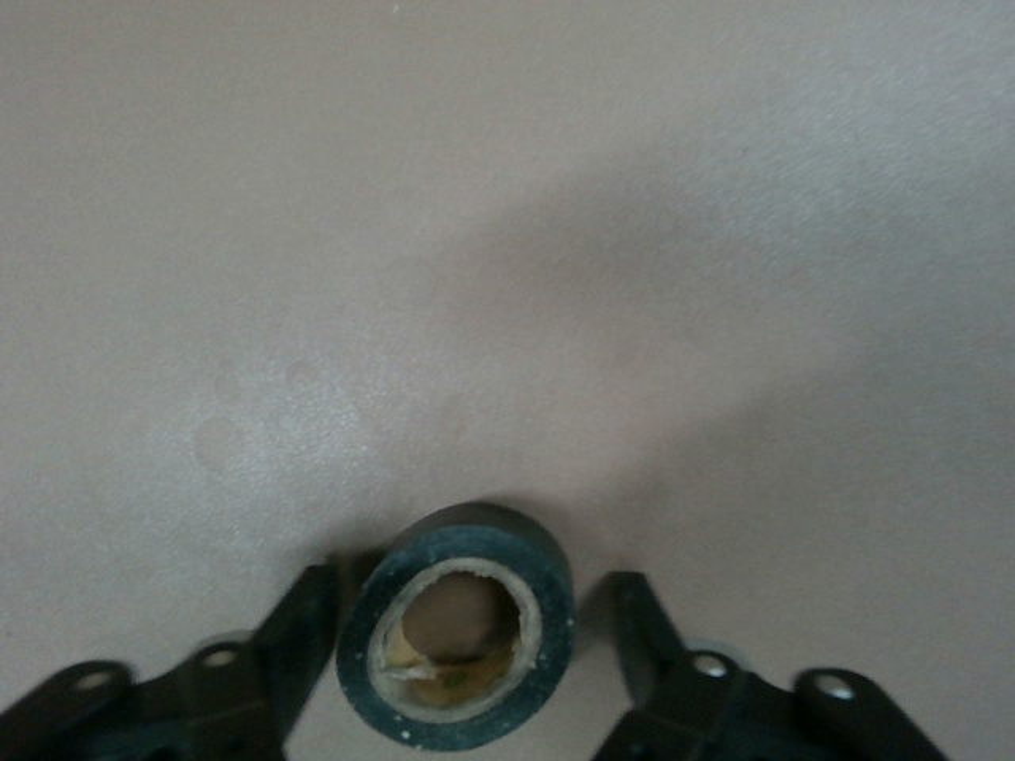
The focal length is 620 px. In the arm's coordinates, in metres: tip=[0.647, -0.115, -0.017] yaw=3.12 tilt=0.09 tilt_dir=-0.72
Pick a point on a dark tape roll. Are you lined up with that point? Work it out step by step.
Dark tape roll: at (460, 644)
Spot straight below the gripper: (473, 619)
Error right in the image ≈ -0.001 m
Error up in the image ≈ 0.001 m
Image right, in the arm's axes = (cos(yaw), sin(yaw)) = (cos(3.12), sin(3.12)) = (-1.000, 0.022)
Image up, in the arm's axes = (-sin(yaw), cos(yaw)) = (-0.022, -1.000)
Move = error right * image right + error up * image up = -0.001 * (-1.000, 0.022) + 0.001 * (-0.022, -1.000) = (0.001, -0.001) m
New position = tip + move = (0.647, -0.115) + (0.001, -0.001) = (0.648, -0.116) m
Distance to move = sqrt(0.001^2 + (-0.001)^2) = 0.001 m
Lined up (within 0.02 m)? 0.001 < 0.02, so yes
